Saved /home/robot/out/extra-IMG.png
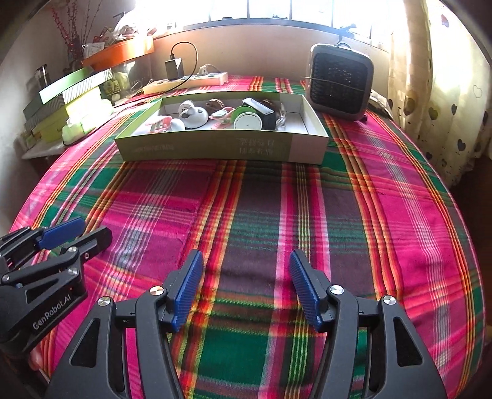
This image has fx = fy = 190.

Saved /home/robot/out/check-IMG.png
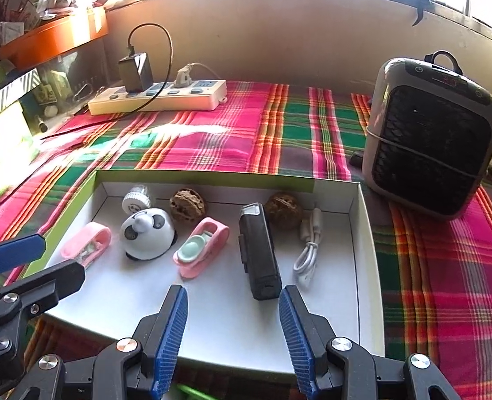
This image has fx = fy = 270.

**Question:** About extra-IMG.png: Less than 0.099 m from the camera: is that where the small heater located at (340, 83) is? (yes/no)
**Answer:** No

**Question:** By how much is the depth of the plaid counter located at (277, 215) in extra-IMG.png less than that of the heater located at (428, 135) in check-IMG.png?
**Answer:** 0.027 m

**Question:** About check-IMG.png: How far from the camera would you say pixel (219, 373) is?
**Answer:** About 0.127 m

